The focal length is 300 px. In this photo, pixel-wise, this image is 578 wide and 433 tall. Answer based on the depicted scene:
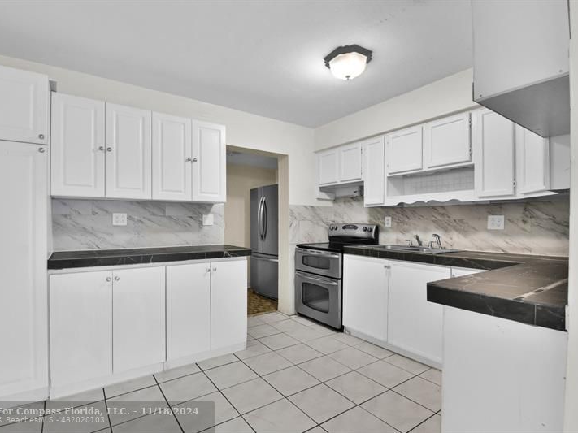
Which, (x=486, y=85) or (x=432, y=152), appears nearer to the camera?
(x=486, y=85)

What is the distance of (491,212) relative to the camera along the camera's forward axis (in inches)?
111

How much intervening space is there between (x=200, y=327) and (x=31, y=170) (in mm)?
1718

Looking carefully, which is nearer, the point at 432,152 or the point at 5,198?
the point at 5,198

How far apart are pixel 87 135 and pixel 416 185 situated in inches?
126

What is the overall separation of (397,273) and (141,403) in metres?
2.27

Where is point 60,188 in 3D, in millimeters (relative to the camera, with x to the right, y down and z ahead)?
(-1739, -216, 2224)

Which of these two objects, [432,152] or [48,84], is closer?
[48,84]

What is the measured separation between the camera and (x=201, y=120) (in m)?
2.98

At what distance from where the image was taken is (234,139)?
11.5 ft

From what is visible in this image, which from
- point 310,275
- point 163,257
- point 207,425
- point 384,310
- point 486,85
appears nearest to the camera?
point 486,85

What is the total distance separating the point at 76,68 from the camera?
2529mm

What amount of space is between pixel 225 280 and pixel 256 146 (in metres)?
1.76

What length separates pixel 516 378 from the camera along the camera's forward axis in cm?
89

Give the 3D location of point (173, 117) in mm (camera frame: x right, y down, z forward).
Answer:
(-1068, -912, 2741)

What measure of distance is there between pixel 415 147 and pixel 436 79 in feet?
2.05

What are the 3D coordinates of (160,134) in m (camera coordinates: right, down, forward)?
(-1.16, -0.74, 2.68)

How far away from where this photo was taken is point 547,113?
1215 mm

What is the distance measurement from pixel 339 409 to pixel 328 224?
263 centimetres

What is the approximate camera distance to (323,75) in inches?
108

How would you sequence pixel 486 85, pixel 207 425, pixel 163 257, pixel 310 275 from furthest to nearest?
pixel 310 275 > pixel 163 257 > pixel 207 425 > pixel 486 85

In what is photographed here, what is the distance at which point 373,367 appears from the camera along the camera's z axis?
2565 millimetres

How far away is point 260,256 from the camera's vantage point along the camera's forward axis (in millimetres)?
5046
